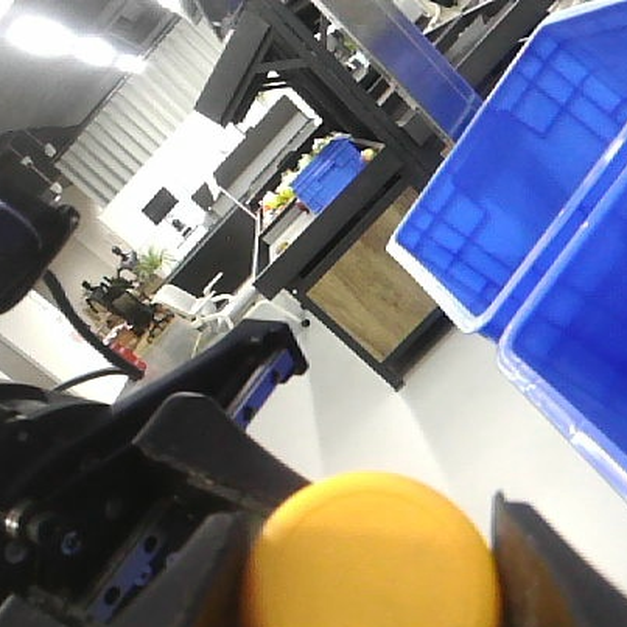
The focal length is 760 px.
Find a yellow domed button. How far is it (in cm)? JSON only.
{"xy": [372, 587], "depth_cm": 10.6}
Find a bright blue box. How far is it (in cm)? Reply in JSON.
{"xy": [626, 343], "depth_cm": 52.2}
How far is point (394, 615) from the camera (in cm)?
10.4
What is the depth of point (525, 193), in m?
0.942
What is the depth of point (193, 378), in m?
0.218
